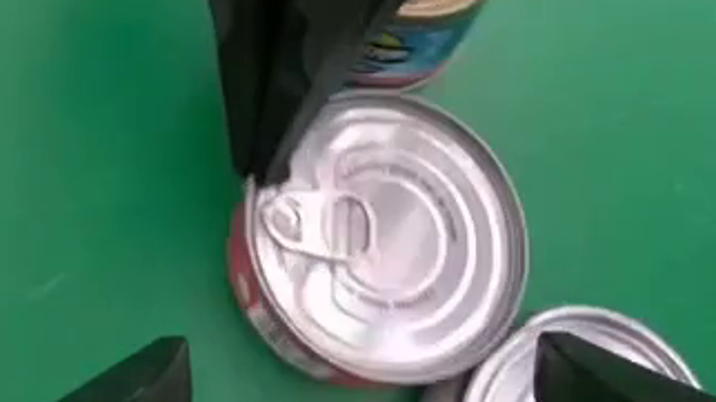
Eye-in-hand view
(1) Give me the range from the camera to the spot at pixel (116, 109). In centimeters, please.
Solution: about 23.9 cm
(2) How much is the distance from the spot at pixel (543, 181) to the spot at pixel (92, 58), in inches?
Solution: about 6.6 in
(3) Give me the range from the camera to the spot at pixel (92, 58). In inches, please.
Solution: about 9.5 in
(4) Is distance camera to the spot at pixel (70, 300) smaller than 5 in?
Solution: no
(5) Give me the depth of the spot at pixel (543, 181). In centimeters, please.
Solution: about 27.5 cm
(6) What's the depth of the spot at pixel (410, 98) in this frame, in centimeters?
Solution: about 22.1 cm
